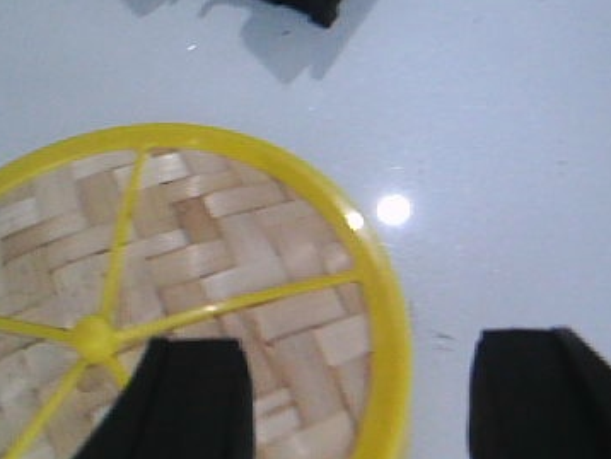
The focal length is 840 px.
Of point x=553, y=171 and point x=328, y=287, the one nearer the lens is point x=328, y=287.
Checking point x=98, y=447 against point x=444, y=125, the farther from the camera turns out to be point x=444, y=125.
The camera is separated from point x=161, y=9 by 0.579 m.
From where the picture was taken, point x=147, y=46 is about 0.565 m away.
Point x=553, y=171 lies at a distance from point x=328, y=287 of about 0.238 m.
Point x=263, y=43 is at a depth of 0.561 m.
